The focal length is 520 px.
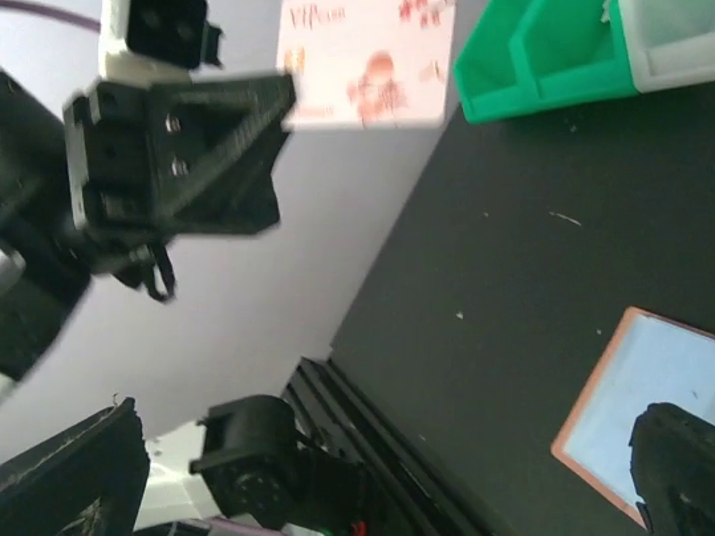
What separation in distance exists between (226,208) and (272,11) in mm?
542

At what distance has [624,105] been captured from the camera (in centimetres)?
41.7

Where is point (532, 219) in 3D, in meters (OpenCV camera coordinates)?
(0.155, -0.043, 0.453)

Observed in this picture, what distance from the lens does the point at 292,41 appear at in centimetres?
20.5

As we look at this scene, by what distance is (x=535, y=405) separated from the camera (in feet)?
1.165

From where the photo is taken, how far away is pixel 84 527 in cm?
8.4

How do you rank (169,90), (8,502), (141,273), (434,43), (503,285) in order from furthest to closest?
1. (503,285)
2. (141,273)
3. (169,90)
4. (434,43)
5. (8,502)

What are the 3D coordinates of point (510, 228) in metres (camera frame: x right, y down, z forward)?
(0.142, -0.036, 0.477)

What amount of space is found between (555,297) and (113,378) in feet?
1.872

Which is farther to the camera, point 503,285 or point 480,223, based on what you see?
point 480,223

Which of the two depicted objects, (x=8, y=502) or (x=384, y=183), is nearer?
(x=8, y=502)

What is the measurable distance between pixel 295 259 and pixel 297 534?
1.155ft

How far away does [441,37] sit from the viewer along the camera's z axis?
0.529 ft

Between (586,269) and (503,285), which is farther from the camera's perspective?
(503,285)

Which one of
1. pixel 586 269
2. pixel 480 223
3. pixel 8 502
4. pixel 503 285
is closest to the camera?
pixel 8 502

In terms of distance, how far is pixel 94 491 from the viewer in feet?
0.269

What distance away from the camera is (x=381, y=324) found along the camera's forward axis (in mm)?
611

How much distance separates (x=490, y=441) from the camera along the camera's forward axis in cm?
37.5

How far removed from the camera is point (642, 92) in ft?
1.214

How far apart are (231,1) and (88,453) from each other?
0.703 m

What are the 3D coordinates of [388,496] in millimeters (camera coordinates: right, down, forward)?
(25, 187, 428)

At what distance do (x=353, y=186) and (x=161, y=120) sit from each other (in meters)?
0.526

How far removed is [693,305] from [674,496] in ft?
0.826
